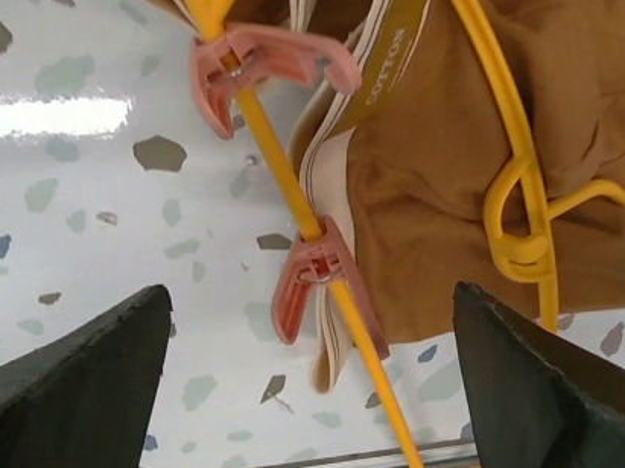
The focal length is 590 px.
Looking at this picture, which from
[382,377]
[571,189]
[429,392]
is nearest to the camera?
[571,189]

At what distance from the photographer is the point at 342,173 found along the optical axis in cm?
23.2

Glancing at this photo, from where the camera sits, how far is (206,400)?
0.280 meters

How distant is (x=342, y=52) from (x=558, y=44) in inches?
3.43

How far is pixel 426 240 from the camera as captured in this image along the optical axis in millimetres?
251

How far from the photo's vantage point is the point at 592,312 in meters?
0.291

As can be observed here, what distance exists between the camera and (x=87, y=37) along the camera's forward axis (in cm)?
20.1

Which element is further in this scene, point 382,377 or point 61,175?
point 382,377

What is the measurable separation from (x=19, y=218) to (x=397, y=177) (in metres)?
0.144

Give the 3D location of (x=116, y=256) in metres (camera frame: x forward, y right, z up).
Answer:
(0.240, -0.077, -0.008)

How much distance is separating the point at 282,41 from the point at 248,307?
5.38 inches

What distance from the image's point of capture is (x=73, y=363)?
0.098 metres

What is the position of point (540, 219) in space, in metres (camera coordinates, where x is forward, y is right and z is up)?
(0.230, 0.090, 0.006)

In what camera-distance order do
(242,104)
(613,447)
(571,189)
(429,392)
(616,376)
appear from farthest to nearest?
1. (429,392)
2. (571,189)
3. (242,104)
4. (616,376)
5. (613,447)

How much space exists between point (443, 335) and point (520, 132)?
0.115 meters

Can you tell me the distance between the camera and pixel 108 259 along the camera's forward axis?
0.240 meters

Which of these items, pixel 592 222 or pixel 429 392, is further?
pixel 429 392

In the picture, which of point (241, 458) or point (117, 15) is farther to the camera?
point (241, 458)

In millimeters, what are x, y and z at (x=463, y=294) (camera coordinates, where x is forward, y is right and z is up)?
(138, 35, -14)

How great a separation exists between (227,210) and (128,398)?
0.407ft

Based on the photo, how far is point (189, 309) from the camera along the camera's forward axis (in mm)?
256

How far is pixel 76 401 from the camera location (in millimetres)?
97

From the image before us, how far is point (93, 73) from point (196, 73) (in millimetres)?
64
